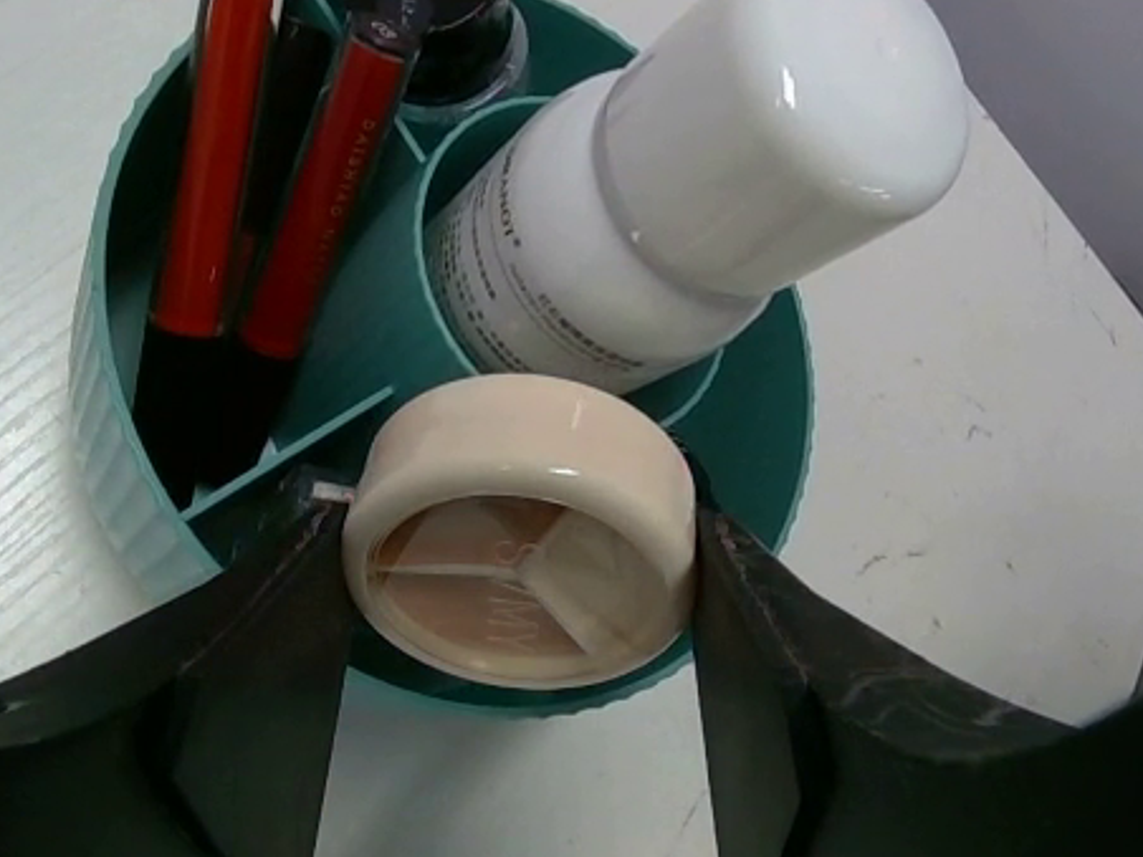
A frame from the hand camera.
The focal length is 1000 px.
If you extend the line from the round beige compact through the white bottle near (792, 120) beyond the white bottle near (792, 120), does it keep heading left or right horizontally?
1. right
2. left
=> 1. right
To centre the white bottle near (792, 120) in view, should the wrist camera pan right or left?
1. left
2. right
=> 2. right
